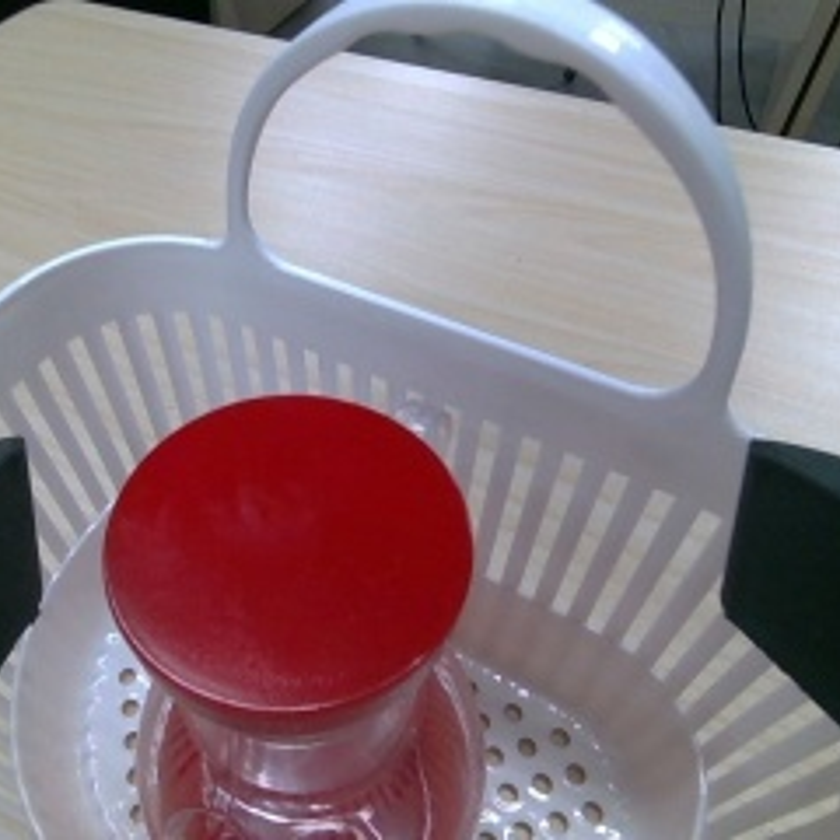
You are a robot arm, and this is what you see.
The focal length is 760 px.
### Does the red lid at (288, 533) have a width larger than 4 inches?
no

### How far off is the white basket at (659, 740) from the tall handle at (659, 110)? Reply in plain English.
5.3 inches

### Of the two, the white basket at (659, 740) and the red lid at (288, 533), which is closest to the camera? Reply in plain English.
The red lid is in front.

